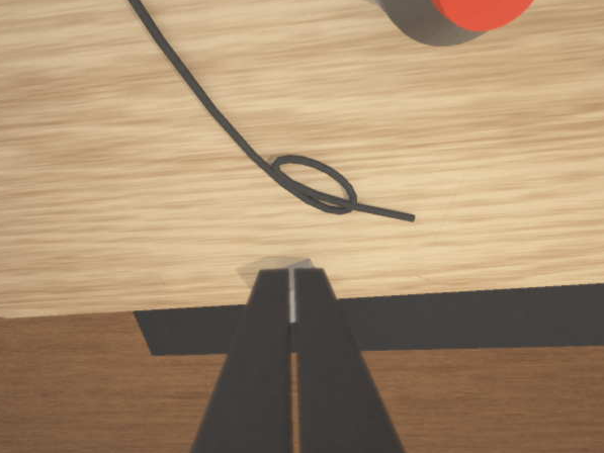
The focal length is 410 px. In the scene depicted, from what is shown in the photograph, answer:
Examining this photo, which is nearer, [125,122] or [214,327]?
[125,122]

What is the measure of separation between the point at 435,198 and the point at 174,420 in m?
1.736

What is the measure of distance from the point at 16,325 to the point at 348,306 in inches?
56.62

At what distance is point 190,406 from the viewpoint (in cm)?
163.2

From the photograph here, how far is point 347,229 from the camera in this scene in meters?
0.308

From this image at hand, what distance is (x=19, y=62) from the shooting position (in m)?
0.241

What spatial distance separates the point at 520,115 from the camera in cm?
25.6

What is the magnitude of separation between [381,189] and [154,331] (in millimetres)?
245

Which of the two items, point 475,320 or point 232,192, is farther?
point 475,320

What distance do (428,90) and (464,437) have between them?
186.1 cm

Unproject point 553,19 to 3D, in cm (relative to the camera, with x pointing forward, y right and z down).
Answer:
(22.5, 13.5, -11.1)

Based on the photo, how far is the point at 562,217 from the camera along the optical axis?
29.9cm

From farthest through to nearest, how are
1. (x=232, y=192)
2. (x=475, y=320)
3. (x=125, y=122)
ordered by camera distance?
1. (x=475, y=320)
2. (x=232, y=192)
3. (x=125, y=122)

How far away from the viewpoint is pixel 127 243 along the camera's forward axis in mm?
318

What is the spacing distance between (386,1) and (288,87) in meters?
0.105

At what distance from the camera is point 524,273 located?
0.330 metres

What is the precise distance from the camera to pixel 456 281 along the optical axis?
1.104ft

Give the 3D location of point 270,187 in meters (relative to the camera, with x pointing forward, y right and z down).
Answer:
(0.288, -0.022, -0.027)

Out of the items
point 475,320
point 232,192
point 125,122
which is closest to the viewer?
point 125,122

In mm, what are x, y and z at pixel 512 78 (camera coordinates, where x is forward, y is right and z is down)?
(243, 122, -86)

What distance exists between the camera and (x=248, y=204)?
0.972 feet

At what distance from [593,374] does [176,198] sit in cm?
169.9
